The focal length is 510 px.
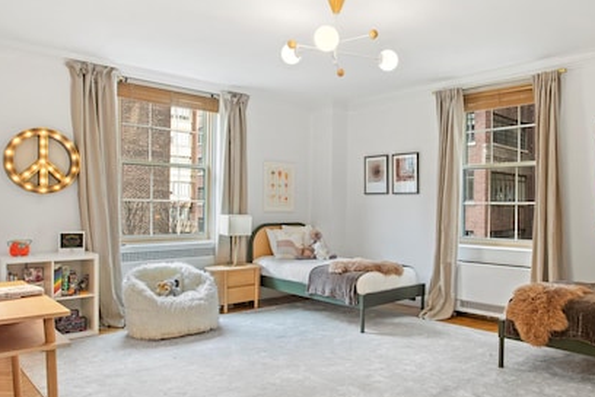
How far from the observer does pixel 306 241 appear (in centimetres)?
638

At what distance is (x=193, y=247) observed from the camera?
20.0 feet

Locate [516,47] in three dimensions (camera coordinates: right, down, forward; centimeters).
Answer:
(199, -137, 442)

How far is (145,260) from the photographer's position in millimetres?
5747

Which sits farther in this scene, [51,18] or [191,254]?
[191,254]

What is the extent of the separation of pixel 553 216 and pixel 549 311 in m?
1.47

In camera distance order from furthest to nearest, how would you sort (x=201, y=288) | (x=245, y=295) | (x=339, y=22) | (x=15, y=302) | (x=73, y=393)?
(x=245, y=295), (x=201, y=288), (x=339, y=22), (x=73, y=393), (x=15, y=302)

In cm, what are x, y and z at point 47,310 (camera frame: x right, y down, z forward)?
(-104, 47, 227)

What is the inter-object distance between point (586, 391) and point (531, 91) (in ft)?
10.0

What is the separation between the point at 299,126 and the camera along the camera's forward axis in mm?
7102

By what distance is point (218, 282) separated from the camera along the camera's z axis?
5.76 meters

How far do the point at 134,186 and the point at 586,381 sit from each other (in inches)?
188

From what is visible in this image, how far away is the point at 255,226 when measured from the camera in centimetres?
658

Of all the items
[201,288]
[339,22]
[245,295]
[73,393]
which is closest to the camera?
[73,393]

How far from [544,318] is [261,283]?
3.53 m

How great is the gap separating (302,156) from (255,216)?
1125 mm

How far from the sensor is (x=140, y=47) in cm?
490

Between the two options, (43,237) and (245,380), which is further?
(43,237)

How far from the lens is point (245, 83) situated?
20.4 ft

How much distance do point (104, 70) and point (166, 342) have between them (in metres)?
2.74

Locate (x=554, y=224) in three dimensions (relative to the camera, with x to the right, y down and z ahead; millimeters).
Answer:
(2427, 240, 4537)

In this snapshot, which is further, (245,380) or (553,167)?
(553,167)

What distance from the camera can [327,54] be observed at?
4.93m
